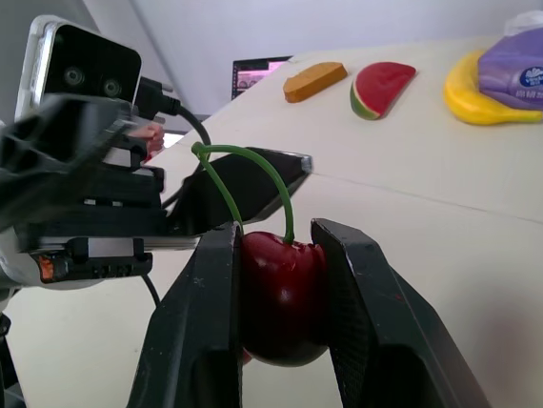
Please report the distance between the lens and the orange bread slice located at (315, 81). about 65.1 cm
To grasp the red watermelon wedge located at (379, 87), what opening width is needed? about 6.7 cm
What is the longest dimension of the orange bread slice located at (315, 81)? about 11.4 cm
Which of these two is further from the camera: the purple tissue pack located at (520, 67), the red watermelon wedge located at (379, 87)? the red watermelon wedge
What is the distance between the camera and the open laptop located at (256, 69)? about 108.3 cm
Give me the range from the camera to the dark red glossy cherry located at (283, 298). about 7.9 cm
